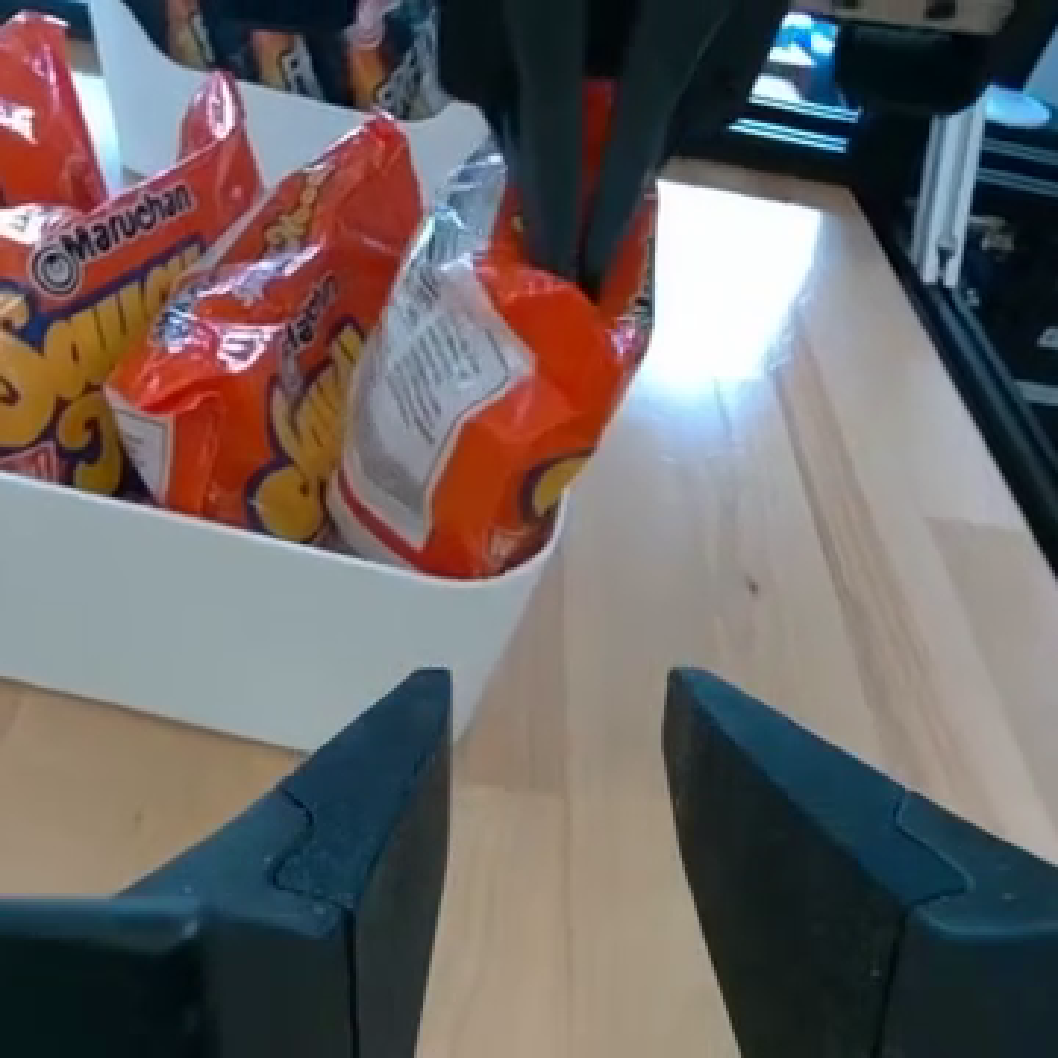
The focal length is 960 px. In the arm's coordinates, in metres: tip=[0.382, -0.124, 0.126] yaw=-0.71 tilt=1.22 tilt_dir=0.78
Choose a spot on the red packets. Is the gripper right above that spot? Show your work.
Red packets: pixel (22, 265)
Where the gripper would land: below the image
Gap right in the image ≈ -0.103 m
Gap up in the image ≈ 0.123 m
Image right, in the arm's axes = (cos(yaw), sin(yaw)) = (cos(-0.71), sin(-0.71)) = (0.758, -0.652)
Image up, in the arm's axes = (-sin(yaw), cos(yaw)) = (0.652, 0.758)
Move = gap right · image right + gap up · image up = -0.103 · (0.758, -0.652) + 0.123 · (0.652, 0.758) = (0.002, 0.160) m
Target = tip + move = (0.382, -0.124) + (0.002, 0.160) = (0.384, 0.036) m
Length of the move = √(0.002² + 0.160²) = 0.160 m
Lined up (within 0.02 m)? 0.160 ≥ 0.02, so no
